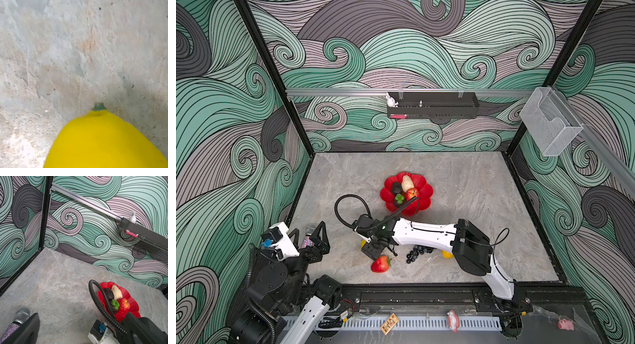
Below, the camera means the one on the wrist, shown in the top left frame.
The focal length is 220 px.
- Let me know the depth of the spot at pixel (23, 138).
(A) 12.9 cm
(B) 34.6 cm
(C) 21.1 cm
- (A) 12.9 cm
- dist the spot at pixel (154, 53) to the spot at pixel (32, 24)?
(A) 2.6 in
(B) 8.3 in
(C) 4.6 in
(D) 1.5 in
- (A) 2.6 in
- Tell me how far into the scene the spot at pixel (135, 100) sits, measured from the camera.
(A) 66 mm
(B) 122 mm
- (B) 122 mm
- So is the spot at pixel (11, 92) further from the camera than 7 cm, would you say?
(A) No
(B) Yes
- (B) Yes
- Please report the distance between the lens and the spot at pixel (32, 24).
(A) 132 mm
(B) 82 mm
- (A) 132 mm
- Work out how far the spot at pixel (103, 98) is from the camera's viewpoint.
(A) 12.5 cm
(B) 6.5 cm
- (A) 12.5 cm
